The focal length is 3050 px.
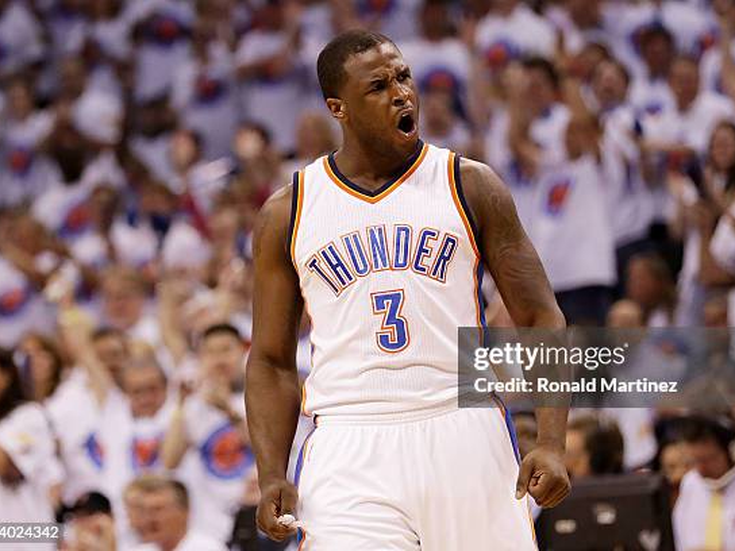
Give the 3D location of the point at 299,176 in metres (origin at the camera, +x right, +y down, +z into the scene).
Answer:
(-0.19, -0.28, 8.56)

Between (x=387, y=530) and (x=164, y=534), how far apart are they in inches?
236

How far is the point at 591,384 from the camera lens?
10.2 m

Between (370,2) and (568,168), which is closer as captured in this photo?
(568,168)

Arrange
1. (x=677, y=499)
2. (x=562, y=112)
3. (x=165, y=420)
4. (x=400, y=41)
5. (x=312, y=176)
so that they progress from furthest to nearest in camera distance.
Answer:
(x=400, y=41)
(x=562, y=112)
(x=165, y=420)
(x=677, y=499)
(x=312, y=176)

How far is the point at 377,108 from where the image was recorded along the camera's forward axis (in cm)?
826

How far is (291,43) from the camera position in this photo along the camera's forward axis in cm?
2418

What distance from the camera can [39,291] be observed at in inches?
862

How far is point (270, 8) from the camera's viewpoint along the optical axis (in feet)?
81.6

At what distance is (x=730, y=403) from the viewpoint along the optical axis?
14233 millimetres

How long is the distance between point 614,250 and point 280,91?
5767 millimetres

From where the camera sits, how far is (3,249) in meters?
22.4

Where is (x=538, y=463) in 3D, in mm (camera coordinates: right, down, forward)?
(429, 474, 7670)

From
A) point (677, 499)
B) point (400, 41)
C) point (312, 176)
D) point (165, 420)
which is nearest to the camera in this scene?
point (312, 176)

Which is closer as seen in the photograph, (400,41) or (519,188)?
(519,188)

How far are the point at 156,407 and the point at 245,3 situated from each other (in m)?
10.0

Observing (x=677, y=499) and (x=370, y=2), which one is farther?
(x=370, y=2)

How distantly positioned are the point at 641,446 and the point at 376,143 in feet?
26.2

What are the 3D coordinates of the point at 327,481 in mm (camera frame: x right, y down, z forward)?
(-105, 540, 8008)

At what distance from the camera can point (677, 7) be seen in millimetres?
21582

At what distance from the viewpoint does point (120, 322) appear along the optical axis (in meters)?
19.5

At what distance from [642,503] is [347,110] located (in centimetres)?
477

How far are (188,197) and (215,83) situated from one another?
2136 millimetres
